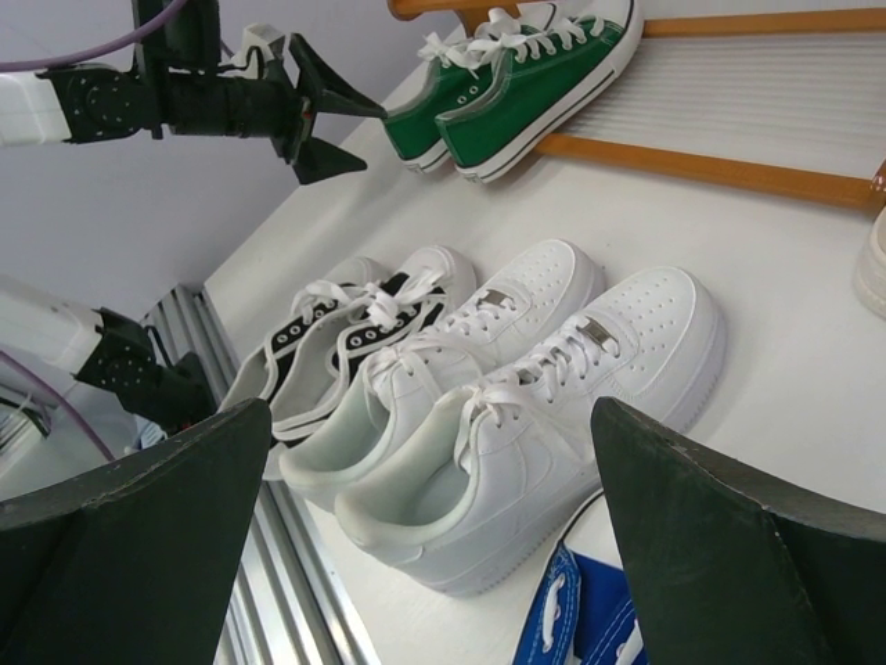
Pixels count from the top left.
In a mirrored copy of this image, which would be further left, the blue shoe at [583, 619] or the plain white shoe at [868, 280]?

the plain white shoe

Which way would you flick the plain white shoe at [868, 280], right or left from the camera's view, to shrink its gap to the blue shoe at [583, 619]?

left

